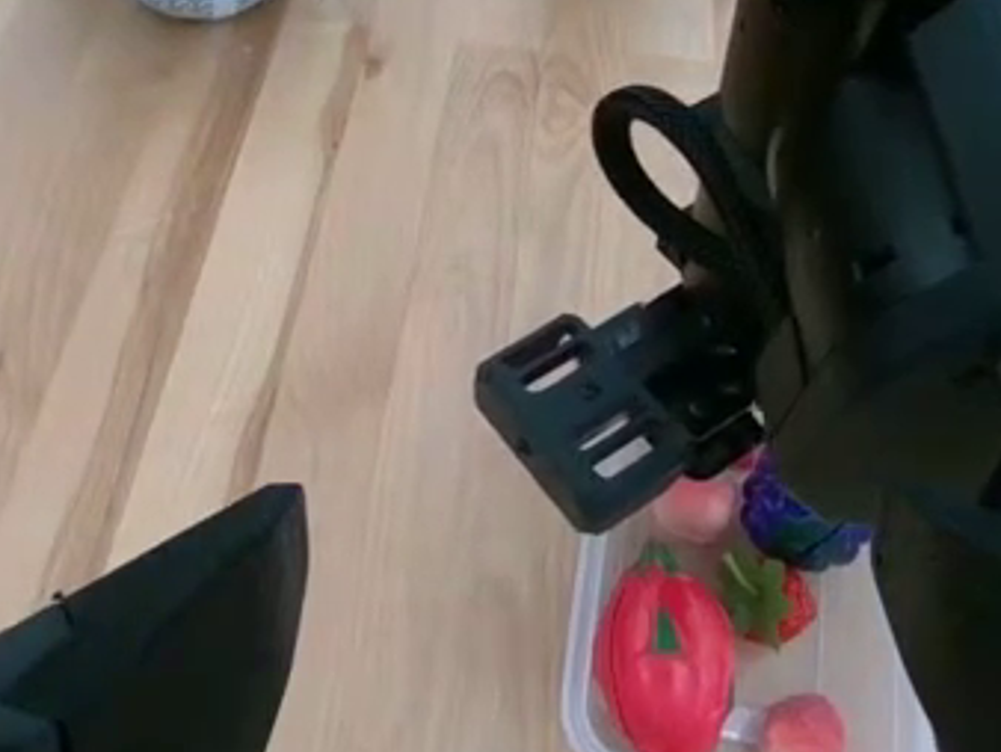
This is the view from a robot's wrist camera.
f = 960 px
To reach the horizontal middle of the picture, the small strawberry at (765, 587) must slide left.
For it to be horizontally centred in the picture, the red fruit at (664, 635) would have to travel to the left.
